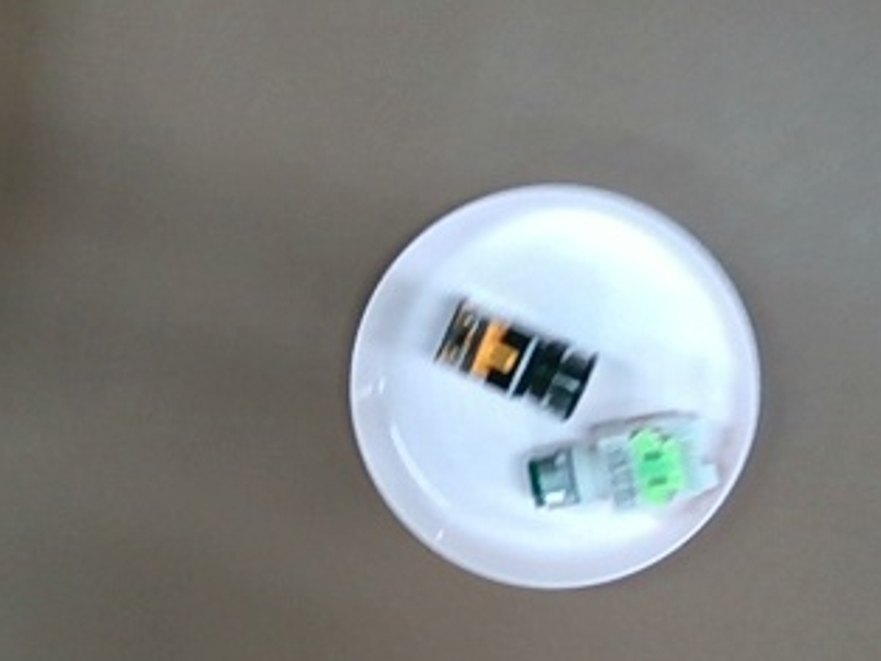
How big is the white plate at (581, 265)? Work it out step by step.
True size ≈ 18.5 cm
Edges: (411, 529), (696, 245)
Apparent size = sqrt((696 - 411)^2 + (529 - 245)^2) = 402 px
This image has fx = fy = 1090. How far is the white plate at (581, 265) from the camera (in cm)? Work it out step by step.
Distance = focal length * true size / apparent size = 1090 * 18.5 / 402 = 50.2 cm
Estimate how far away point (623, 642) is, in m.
0.526
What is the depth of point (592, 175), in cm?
49.3
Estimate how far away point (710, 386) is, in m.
0.496
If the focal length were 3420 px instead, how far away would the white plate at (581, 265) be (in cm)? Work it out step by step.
Distance = focal length * true size / apparent size = 3420 * 18.5 / 402 = 157.4 cm
